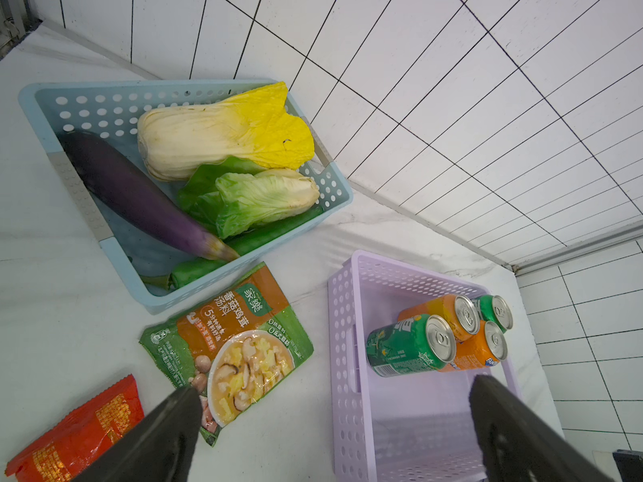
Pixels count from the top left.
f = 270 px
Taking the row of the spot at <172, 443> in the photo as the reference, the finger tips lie above it.
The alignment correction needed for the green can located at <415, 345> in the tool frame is 4.5 inches right and 6.5 inches down.
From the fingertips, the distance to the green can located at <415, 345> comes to 10.6 inches.
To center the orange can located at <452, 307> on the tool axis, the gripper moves 7.3 inches right and 6.3 inches down.
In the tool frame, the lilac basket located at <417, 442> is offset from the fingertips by 5.7 inches right, 13.5 inches down and 6.7 inches forward.
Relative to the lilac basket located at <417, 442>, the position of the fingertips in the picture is higher.
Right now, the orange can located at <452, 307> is 13.5 inches from the gripper tips.
